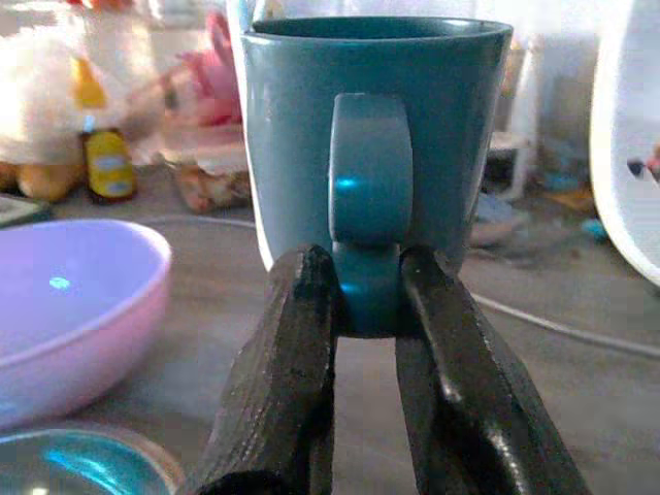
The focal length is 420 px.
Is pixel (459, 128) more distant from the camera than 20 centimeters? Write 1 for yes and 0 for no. 0
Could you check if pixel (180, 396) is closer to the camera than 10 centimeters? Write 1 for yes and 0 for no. 0
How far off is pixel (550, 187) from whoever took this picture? Roughly 46.3 centimeters.
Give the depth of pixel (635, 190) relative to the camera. Roughly 26.3 centimeters from the viewpoint.
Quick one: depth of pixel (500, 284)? Pixel (500, 284) sits about 29.1 centimeters away.
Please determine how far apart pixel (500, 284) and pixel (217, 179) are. My estimate is 26.6 centimeters.
